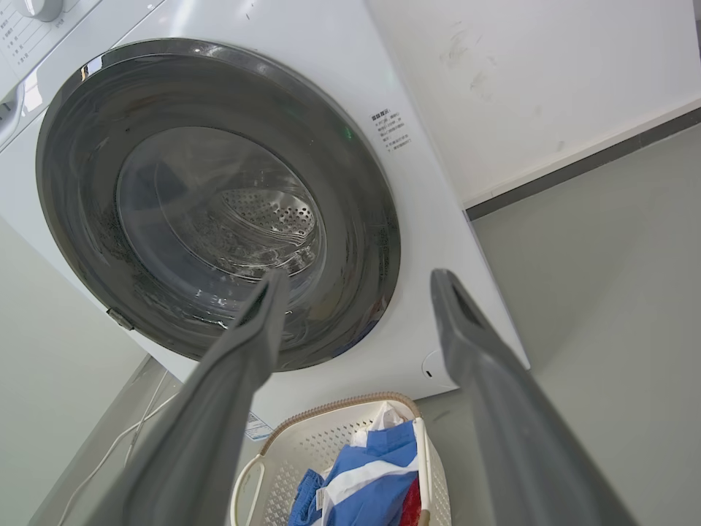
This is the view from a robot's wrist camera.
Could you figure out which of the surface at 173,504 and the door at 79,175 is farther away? As for the surface at 173,504 and the door at 79,175, the farther away is the door at 79,175.
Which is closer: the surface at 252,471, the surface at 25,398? Of the surface at 252,471 and the surface at 25,398, the one in front from the camera's view is the surface at 252,471.
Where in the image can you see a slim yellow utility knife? I can't tell, because I don't see any slim yellow utility knife.
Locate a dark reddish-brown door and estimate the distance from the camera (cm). I can't see the dark reddish-brown door here.
